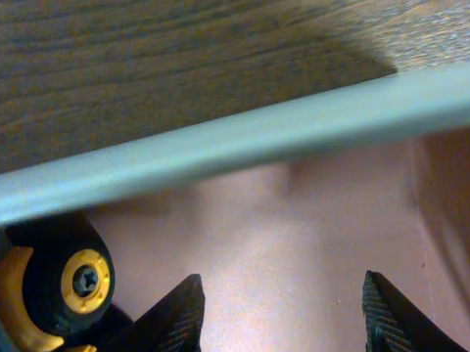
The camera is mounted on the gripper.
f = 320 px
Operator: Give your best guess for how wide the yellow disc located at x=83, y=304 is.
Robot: Probably around 1.8 cm.
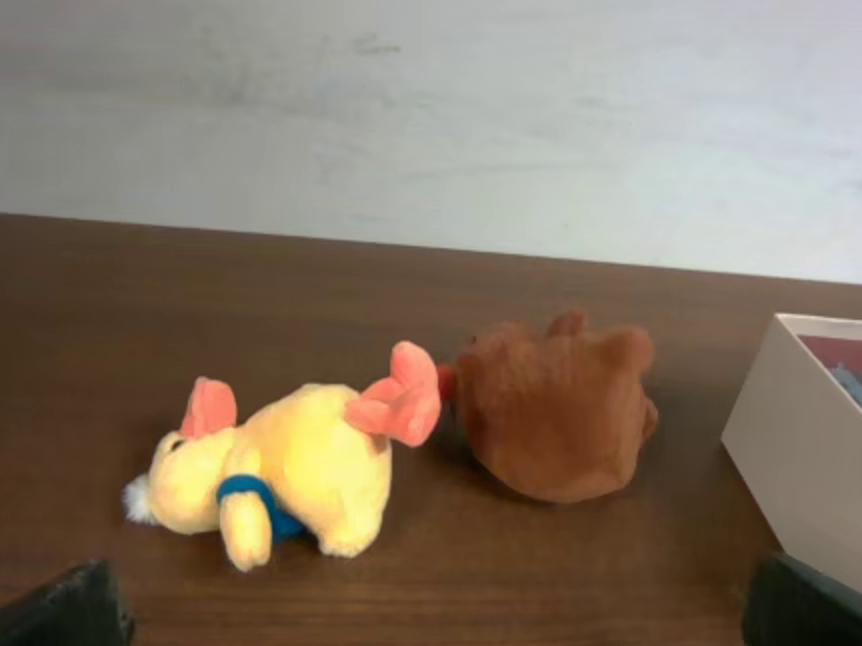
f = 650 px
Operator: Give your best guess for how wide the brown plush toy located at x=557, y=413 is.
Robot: Probably around 9.7 cm.
